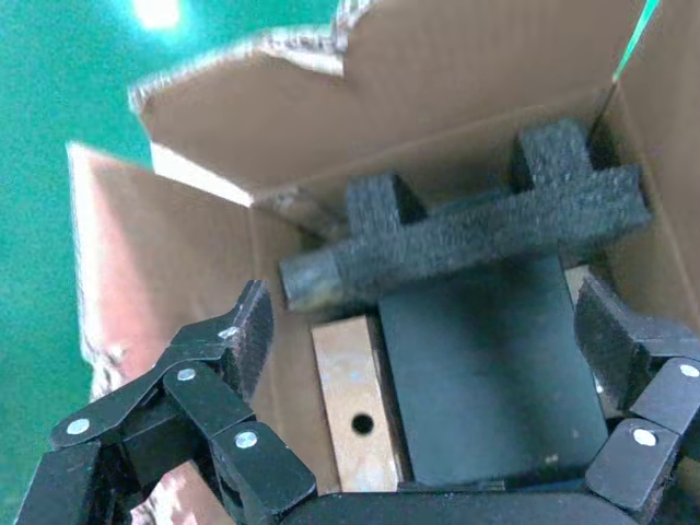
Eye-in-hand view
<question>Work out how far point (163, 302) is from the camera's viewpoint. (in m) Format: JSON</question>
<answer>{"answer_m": 0.228}</answer>
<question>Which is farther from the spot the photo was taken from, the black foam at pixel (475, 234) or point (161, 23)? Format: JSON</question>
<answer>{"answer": "point (161, 23)"}</answer>
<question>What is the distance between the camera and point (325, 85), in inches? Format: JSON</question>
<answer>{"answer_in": 8.3}</answer>
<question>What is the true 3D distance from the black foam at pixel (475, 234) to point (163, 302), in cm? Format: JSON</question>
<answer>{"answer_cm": 16.1}</answer>
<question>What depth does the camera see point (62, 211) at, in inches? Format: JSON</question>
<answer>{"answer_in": 18.1}</answer>
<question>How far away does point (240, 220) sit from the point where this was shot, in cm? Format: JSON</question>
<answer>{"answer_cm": 28.7}</answer>
